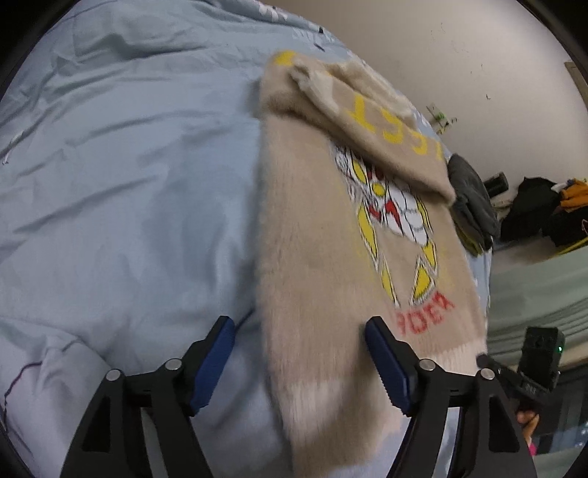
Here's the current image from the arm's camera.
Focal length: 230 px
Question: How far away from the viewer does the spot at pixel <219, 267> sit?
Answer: 14.5 cm.

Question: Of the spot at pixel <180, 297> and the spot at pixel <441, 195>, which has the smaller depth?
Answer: The spot at pixel <180, 297>.

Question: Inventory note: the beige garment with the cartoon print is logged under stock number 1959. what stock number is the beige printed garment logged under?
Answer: It's logged under stock number 1959.

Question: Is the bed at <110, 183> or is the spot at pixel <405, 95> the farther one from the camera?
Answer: The spot at pixel <405, 95>.

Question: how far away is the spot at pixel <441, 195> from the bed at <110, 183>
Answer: 42.1 cm.

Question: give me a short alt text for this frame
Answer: Gripper over a beige garment on blue-grey bedding

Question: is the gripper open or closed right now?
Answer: Open

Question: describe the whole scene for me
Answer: A two-fingered black gripper reaches over a beige garment with a cartoon graphic and yellow and red lettering, partly folded on blue-grey bedding. A dark folded cloth sits beyond it, and there are more dark items off to the right near a pale wall. Another black device with bolts shows at the right edge.

